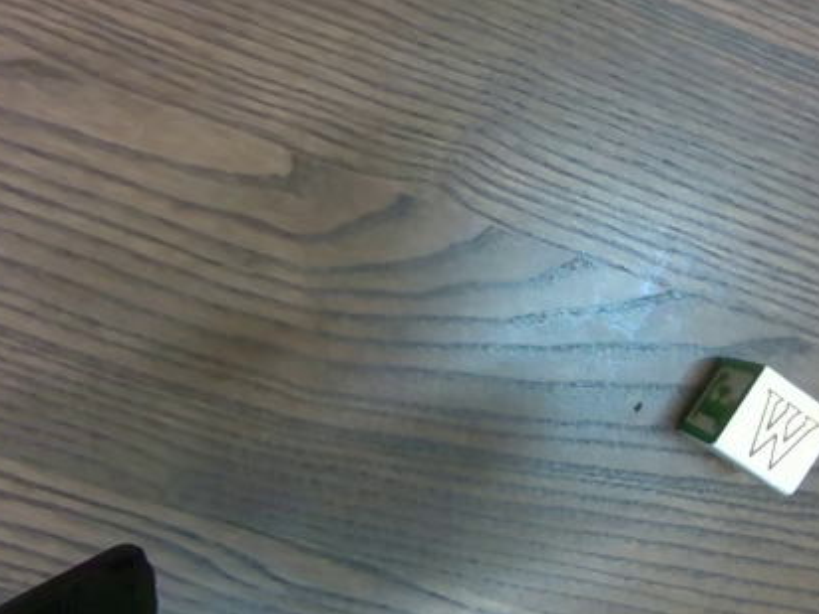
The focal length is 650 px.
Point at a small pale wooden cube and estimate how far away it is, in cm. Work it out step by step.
Pixel: (766, 426)
Edges: (706, 387), (815, 456)
Apparent size = √((815 - 706)² + (456 - 387)²) = 129 px
True size ≈ 3.8 cm
Depth = focal length × true size / apparent size = 650 × 3.8 / 129 = 19.1 cm
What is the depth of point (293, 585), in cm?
21.5
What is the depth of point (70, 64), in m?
0.199
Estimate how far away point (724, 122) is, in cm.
21.9
